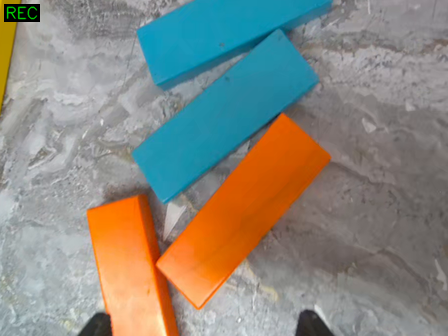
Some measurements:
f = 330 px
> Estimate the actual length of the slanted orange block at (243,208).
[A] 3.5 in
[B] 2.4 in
[A]
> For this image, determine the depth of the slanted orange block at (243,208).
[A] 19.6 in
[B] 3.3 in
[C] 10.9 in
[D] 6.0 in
[D]
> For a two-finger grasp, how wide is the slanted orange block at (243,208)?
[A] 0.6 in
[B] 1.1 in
[B]
